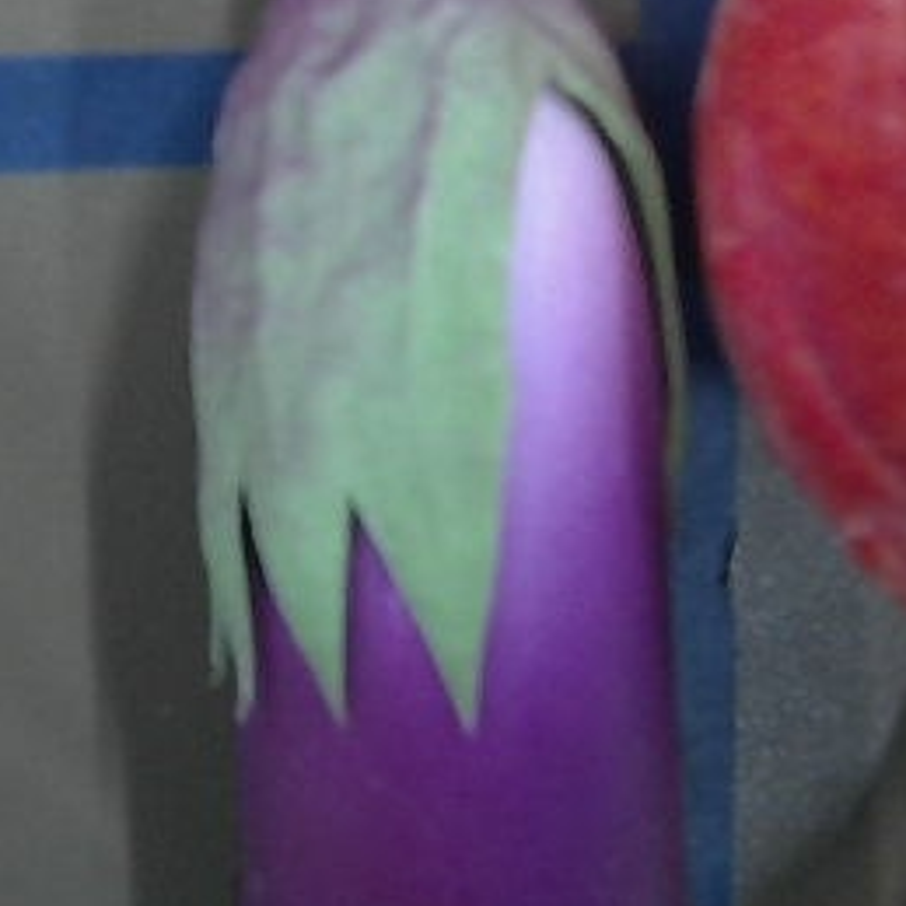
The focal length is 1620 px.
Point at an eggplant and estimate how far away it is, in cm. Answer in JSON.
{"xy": [435, 320], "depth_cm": 11.0}
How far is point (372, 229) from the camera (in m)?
0.11
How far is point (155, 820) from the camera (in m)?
0.15
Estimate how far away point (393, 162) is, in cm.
11.2
